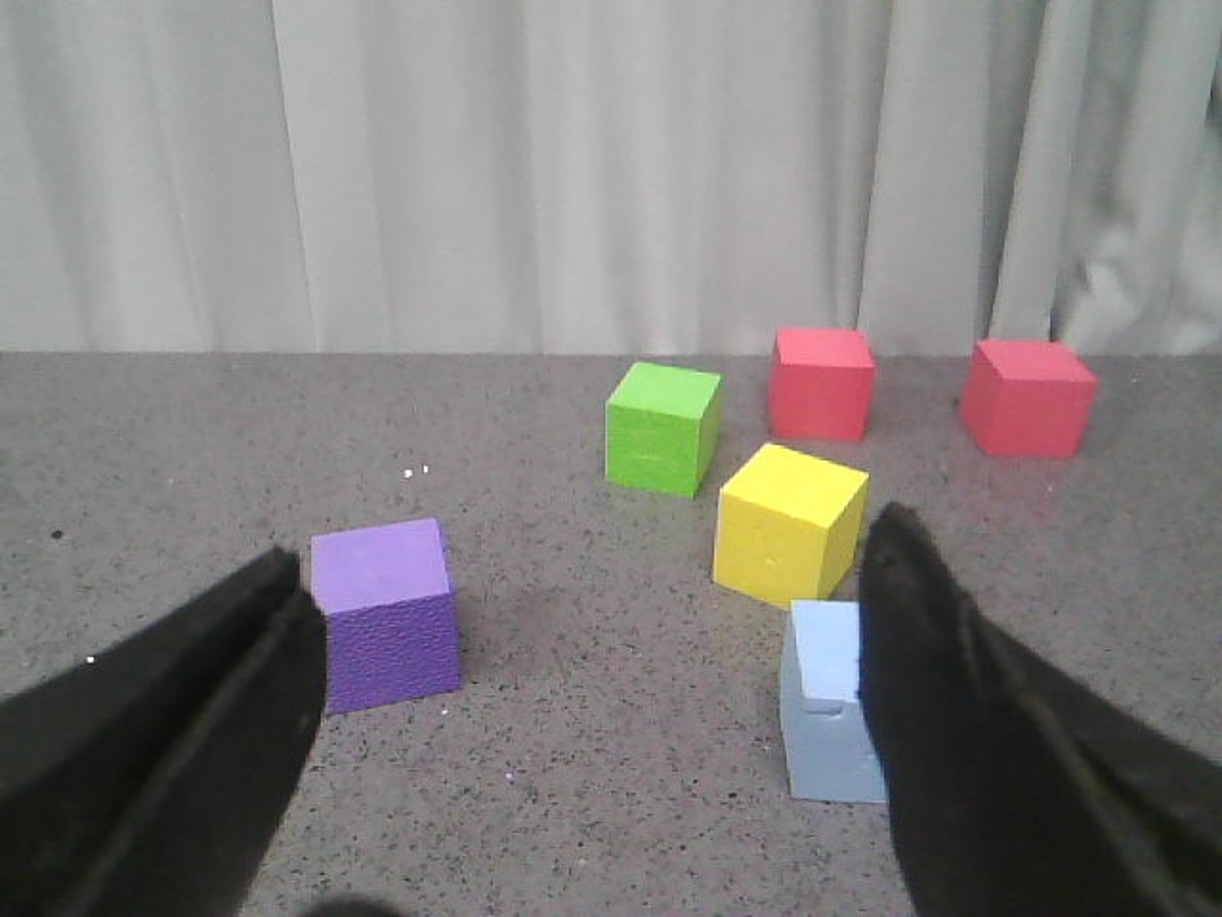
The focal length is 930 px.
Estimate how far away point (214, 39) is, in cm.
66.0
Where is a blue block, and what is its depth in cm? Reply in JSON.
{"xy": [829, 749], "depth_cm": 38.3}
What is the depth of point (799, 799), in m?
0.400
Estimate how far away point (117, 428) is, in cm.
65.9
